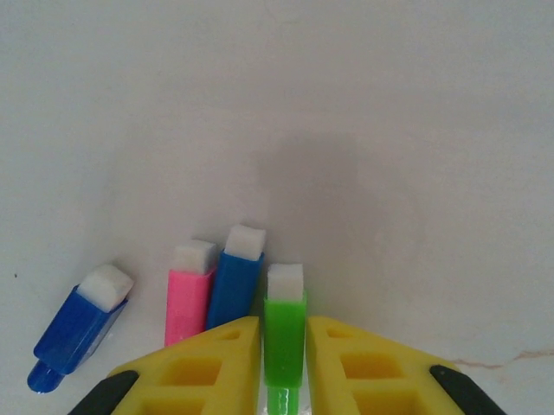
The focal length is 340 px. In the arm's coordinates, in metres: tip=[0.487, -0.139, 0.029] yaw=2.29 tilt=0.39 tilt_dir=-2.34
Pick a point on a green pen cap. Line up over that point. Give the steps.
Green pen cap: at (285, 337)
Spot straight below the gripper: (283, 333)
Error right in the image ≈ 0.001 m
Error up in the image ≈ 0.002 m
Image right, in the arm's axes = (cos(yaw), sin(yaw)) = (cos(2.29), sin(2.29)) = (-0.659, 0.752)
Image up, in the arm's axes = (-sin(yaw), cos(yaw)) = (-0.752, -0.659)
Move = error right * image right + error up * image up = 0.001 * (-0.659, 0.752) + 0.002 * (-0.752, -0.659) = (-0.002, -0.001) m
Target = tip + move = (0.487, -0.139) + (-0.002, -0.001) = (0.485, -0.140) m
Distance to move = sqrt((-0.002)^2 + (-0.001)^2) = 0.002 m
Lined up before moving (within 0.02 m)? 0.002 < 0.02, so yes
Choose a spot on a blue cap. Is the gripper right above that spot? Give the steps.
Blue cap: at (234, 285)
Spot straight below the gripper: (283, 333)
Error right in the image ≈ -0.012 m
Error up in the image ≈ 0.015 m
Image right, in the arm's axes = (cos(yaw), sin(yaw)) = (cos(2.29), sin(2.29)) = (-0.659, 0.752)
Image up, in the arm's axes = (-sin(yaw), cos(yaw)) = (-0.752, -0.659)
Move = error right * image right + error up * image up = -0.012 * (-0.659, 0.752) + 0.015 * (-0.752, -0.659) = (-0.003, -0.019) m
Target = tip + move = (0.487, -0.139) + (-0.003, -0.019) = (0.484, -0.158) m
Distance to move = sqrt((-0.003)^2 + (-0.019)^2) = 0.019 m
Lined up (within 0.02 m)? 0.019 < 0.02, so yes
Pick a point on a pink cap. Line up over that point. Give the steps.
Pink cap: at (190, 302)
Spot straight below the gripper: (283, 333)
Error right in the image ≈ -0.024 m
Error up in the image ≈ 0.010 m
Image right, in the arm's axes = (cos(yaw), sin(yaw)) = (cos(2.29), sin(2.29)) = (-0.659, 0.752)
Image up, in the arm's axes = (-sin(yaw), cos(yaw)) = (-0.752, -0.659)
Move = error right * image right + error up * image up = -0.024 * (-0.659, 0.752) + 0.010 * (-0.752, -0.659) = (0.008, -0.025) m
Target = tip + move = (0.487, -0.139) + (0.008, -0.025) = (0.495, -0.164) m
Distance to move = sqrt(0.008^2 + (-0.025)^2) = 0.026 m
Lined up before moving (within 0.02 m)? 0.026 >= 0.02, so no
